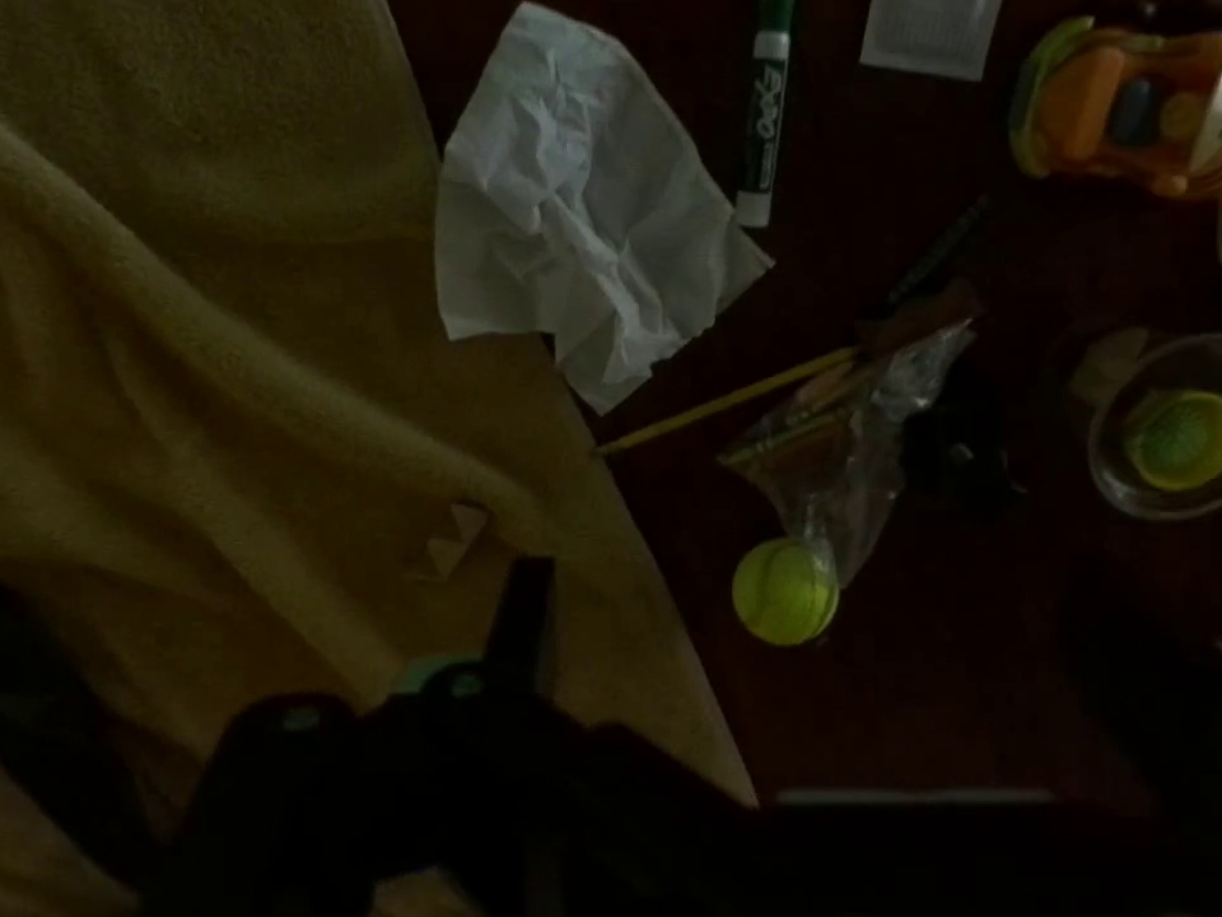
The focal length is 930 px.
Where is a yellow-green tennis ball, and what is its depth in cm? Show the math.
Location: (783, 592)
Edges: (751, 549), (818, 636)
Size in the image = sqrt((818 - 751)^2 + (636 - 549)^2) = 110 px
Actual size: about 6.3 cm
Distance = focal length * actual size / size in the image = 930 * 6.3 / 110 = 53.3 cm
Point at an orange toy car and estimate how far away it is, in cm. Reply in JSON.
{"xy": [1153, 110], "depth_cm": 43.1}
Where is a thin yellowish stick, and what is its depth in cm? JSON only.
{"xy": [726, 400], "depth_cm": 54.4}
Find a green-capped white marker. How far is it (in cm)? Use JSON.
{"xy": [765, 129], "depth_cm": 47.1}
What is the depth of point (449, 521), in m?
0.56
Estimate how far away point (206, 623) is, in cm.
60.1
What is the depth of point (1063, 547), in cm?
59.4
